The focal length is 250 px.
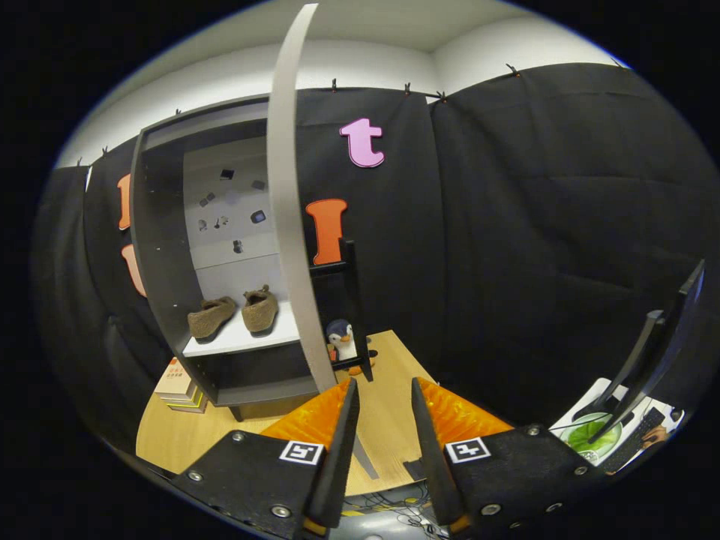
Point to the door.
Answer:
(286, 209)

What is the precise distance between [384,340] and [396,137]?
3.220 ft

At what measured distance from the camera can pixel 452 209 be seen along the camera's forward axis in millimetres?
940

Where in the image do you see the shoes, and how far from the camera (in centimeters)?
[260, 313], 52.5 centimeters

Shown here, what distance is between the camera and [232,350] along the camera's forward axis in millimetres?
478

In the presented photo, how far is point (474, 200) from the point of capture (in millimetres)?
848

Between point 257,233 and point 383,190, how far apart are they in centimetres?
52.0

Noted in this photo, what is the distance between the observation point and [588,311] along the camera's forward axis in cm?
47.1

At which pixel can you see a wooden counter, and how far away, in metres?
(386,390), 0.674 metres

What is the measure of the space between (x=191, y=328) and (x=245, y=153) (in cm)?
58.9

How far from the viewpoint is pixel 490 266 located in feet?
2.749

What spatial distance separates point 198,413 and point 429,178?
1.344m

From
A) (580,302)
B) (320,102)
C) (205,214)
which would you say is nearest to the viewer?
(580,302)

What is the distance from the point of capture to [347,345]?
2.595ft

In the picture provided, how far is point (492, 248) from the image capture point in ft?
2.670

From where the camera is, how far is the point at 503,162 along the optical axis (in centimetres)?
66.4

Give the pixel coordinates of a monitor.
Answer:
(661,345)

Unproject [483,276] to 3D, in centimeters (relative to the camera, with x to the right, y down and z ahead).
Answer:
(48.1, 2.5, 87.8)

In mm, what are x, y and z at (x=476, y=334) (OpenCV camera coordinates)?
(502, 321, 945)

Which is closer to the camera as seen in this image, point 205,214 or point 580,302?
point 580,302

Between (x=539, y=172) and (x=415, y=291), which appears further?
(x=415, y=291)

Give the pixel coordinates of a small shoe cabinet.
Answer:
(154, 263)

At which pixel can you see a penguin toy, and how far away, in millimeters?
(343, 341), 785 millimeters
